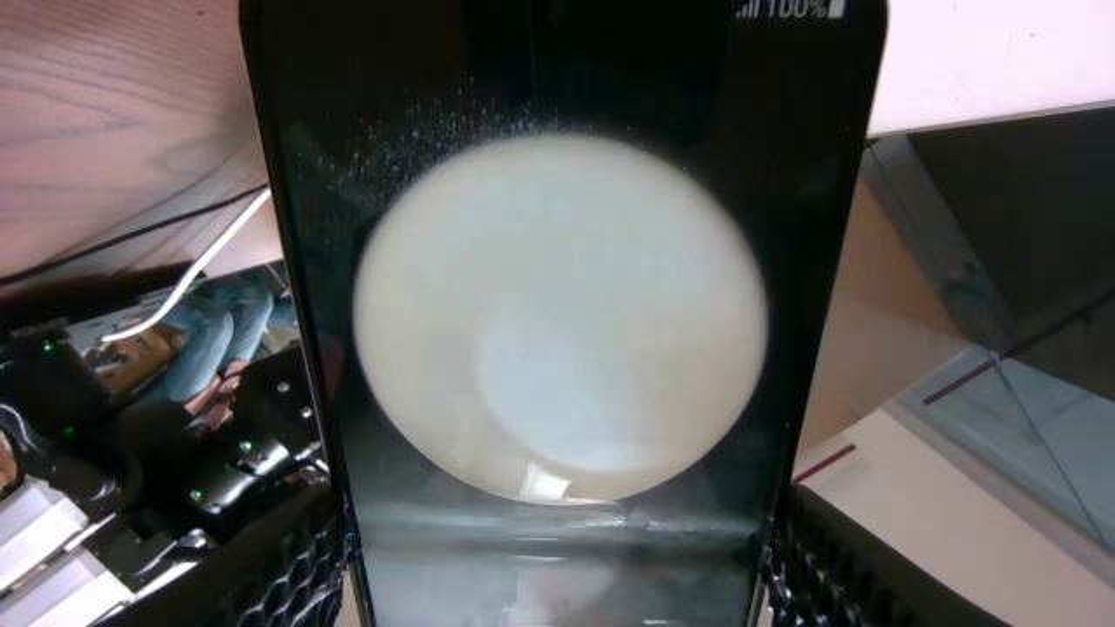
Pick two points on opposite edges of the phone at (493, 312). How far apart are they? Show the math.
True span ≈ 7.1 cm
Endpoints: (298, 312), (824, 312)
Span in the image = 824 - 298 = 526 px
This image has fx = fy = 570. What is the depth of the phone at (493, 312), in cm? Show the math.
Distance from the camera = focal length × true span / span in the image = 570 × 7.1 / 526 = 7.7 cm
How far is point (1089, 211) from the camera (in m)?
0.67
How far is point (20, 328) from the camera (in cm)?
40.0
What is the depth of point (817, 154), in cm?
6.8
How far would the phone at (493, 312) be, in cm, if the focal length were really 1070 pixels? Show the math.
Distance from the camera = focal length × true span / span in the image = 1070 × 7.1 / 526 = 14.4 cm
